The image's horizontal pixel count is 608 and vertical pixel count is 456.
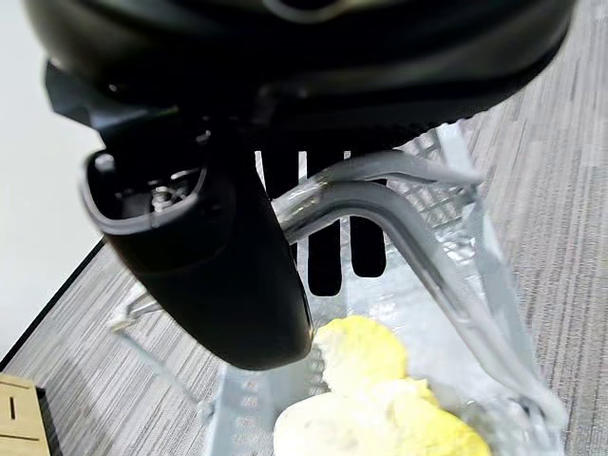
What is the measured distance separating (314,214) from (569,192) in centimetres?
84.6

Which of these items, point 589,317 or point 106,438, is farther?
point 106,438

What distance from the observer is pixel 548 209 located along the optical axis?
66.5 cm

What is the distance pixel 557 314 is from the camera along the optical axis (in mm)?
544

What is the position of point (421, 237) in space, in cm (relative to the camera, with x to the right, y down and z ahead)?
(3.7, 0.0, 8.9)

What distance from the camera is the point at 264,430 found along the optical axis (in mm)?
262

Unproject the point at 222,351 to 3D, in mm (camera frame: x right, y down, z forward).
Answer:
(-22, 32, 79)

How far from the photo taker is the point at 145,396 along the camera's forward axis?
3.612ft

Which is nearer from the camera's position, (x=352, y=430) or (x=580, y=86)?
(x=352, y=430)

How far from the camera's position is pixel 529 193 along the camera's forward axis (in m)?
0.713

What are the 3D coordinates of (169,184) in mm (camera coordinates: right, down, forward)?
(-28, -11, 61)

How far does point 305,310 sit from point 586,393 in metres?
0.644

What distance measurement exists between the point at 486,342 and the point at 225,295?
116 mm

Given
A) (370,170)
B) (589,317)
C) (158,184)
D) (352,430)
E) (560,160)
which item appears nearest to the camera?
(158,184)

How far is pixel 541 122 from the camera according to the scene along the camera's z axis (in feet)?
2.673

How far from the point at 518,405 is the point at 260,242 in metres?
0.261

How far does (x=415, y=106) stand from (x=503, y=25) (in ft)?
0.055

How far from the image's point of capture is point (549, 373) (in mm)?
502

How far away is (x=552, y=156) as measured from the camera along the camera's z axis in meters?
0.736

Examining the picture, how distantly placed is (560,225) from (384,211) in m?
0.773

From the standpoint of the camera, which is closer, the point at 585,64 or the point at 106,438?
the point at 585,64

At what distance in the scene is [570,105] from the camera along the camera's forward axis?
0.792 meters

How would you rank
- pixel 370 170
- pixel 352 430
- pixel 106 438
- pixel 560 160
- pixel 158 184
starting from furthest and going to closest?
pixel 106 438
pixel 560 160
pixel 352 430
pixel 370 170
pixel 158 184
